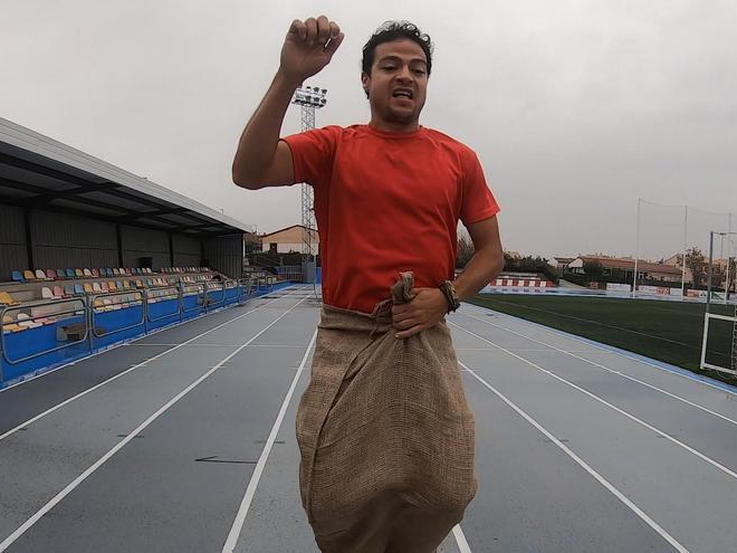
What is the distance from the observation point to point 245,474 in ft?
9.30

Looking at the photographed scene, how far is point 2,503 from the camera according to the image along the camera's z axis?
2.40m

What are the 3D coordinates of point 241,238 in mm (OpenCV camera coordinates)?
(-7087, -2126, 24484)

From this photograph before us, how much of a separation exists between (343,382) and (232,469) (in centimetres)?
243

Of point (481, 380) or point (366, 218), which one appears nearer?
point (366, 218)

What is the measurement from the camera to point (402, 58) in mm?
936

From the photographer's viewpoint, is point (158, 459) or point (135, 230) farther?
point (135, 230)

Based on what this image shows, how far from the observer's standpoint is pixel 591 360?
7.25 m

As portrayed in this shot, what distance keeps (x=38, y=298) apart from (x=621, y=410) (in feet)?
38.0

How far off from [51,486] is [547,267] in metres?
39.1

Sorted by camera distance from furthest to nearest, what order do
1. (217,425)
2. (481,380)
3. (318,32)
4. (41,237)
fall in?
(41,237) → (481,380) → (217,425) → (318,32)

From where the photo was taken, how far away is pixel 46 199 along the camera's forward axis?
1118 cm

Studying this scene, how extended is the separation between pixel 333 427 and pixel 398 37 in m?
0.83

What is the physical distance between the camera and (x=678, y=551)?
2.28m

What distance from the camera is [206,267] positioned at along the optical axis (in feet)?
80.5

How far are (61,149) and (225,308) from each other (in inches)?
242

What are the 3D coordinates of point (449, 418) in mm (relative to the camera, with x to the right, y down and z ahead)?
(159, 278, 868)

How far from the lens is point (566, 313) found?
15.9 meters

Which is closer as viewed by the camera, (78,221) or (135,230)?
(78,221)

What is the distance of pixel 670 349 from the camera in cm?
893

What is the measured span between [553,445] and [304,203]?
2119cm

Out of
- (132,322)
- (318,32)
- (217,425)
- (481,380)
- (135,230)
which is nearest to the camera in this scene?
(318,32)

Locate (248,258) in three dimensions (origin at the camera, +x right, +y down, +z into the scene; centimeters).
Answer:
(-1025, -153, 3740)
